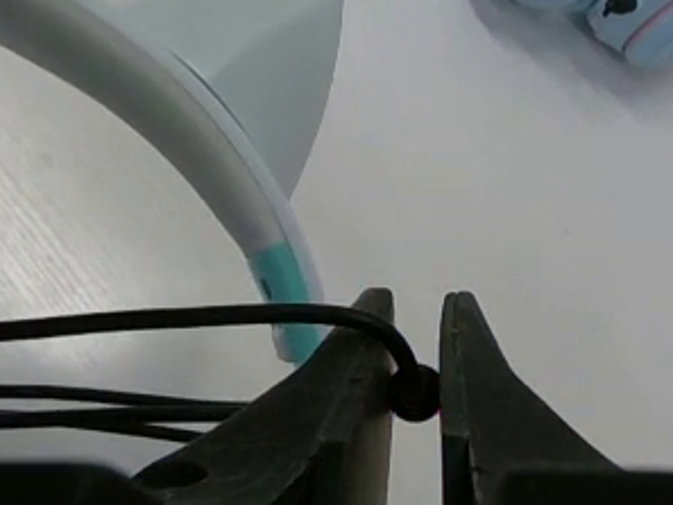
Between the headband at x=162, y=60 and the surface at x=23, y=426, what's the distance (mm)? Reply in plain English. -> Straight-line distance, the headband at x=162, y=60 to the surface at x=23, y=426: 218 millimetres.
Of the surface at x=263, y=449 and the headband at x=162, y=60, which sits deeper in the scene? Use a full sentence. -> Of the surface at x=263, y=449 and the headband at x=162, y=60, the more distant from the viewpoint is the headband at x=162, y=60.
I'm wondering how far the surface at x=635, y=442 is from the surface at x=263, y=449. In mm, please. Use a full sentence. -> The 3D distance between the surface at x=263, y=449 and the surface at x=635, y=442 comes to 346 millimetres.
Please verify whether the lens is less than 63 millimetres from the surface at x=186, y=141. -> no
